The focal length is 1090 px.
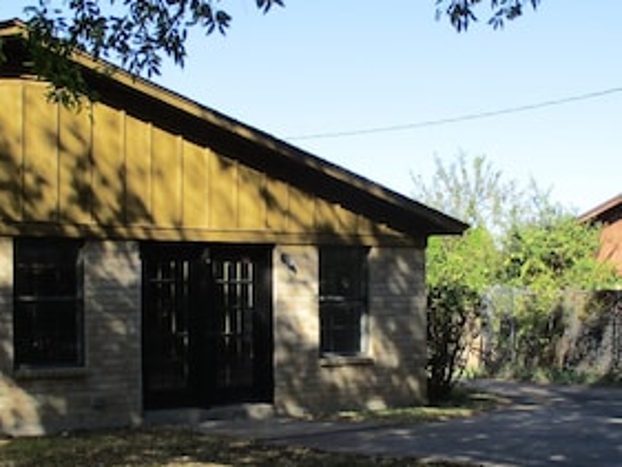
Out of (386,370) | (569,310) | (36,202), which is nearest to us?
(36,202)

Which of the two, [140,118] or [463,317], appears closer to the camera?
[140,118]

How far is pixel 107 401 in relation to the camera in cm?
1449

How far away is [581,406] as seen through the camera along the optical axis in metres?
18.1

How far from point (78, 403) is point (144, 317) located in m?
1.54

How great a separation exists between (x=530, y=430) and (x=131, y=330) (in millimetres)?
5528

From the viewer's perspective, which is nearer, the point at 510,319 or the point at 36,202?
the point at 36,202

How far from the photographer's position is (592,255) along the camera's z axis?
100.0 ft

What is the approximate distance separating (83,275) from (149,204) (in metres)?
1.34

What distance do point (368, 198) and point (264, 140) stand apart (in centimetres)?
214

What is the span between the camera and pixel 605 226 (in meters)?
37.4

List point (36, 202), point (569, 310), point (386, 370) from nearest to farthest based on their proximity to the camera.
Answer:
point (36, 202), point (386, 370), point (569, 310)

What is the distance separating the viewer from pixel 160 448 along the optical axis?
12485 millimetres

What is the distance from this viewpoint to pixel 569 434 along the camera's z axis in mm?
13722

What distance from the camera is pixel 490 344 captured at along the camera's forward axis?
27671 millimetres

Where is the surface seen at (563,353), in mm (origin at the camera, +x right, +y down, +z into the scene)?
(6074, 2872, 25785)

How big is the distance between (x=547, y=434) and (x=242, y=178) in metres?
5.65

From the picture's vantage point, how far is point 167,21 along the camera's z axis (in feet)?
29.9

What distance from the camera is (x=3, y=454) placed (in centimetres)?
1201

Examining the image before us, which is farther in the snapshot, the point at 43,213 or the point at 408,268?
the point at 408,268

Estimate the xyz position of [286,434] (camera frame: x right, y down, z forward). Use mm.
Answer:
(-314, 2585, 13798)

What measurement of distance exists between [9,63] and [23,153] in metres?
1.12

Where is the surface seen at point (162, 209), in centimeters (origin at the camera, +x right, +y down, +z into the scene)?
(-202, -32, 1506)
